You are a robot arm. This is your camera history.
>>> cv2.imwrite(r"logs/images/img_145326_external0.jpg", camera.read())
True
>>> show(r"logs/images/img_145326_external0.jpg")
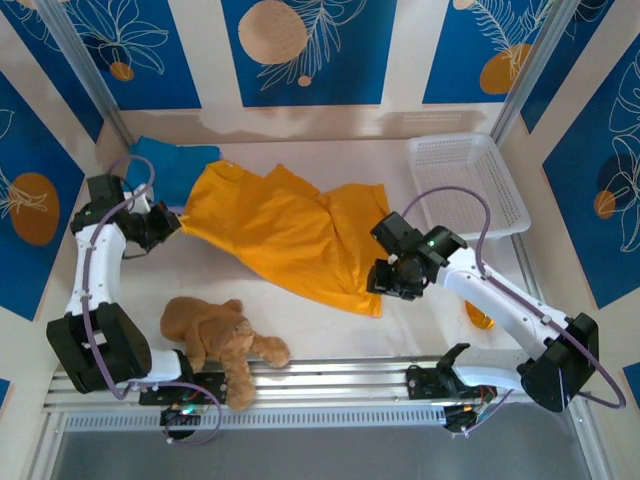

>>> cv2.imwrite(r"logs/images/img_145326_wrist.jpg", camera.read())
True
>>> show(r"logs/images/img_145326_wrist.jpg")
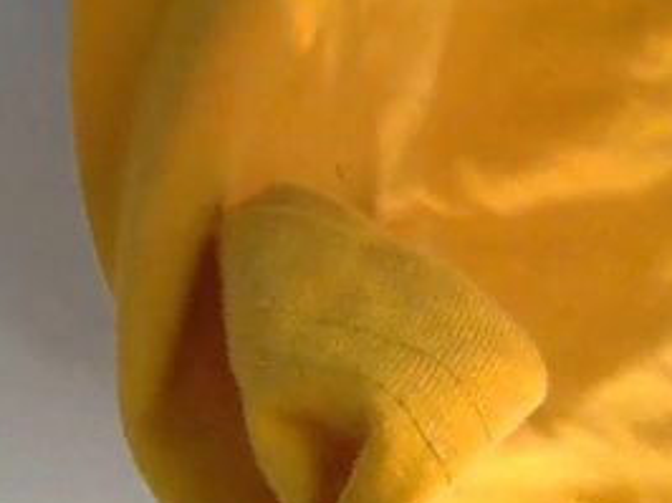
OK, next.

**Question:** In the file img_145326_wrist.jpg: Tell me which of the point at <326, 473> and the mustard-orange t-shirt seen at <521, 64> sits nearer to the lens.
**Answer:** The point at <326, 473> is closer to the camera.

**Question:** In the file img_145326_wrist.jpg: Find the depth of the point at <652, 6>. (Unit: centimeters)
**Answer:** Close to 32.4cm.

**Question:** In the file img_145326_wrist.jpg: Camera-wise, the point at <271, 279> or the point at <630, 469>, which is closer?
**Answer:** The point at <271, 279> is nearer the lens.

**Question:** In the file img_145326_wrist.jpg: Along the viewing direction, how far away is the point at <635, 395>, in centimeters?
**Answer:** The camera is 34.6cm from the point at <635, 395>.

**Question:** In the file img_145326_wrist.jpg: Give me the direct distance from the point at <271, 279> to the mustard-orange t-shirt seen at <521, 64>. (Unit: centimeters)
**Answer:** Approximately 21.2cm.

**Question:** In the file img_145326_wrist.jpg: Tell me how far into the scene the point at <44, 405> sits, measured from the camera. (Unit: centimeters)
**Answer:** About 25.0cm.

